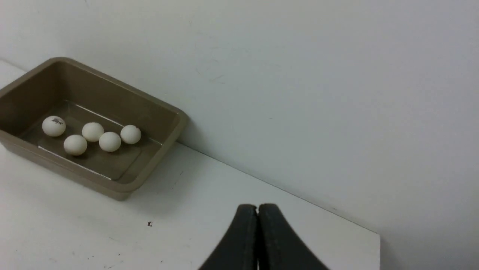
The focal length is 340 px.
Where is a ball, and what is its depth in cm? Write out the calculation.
Location: (54, 126)
Opposite edges: (53, 116), (53, 136)
Apparent size = 136 − 116 = 20 px
True size ≈ 3.9 cm
Distance from the camera = focal length × true size / apparent size = 340 × 3.9 / 20 = 66.3 cm
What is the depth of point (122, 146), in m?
0.696
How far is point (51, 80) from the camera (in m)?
0.685
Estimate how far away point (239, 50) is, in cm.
56.2
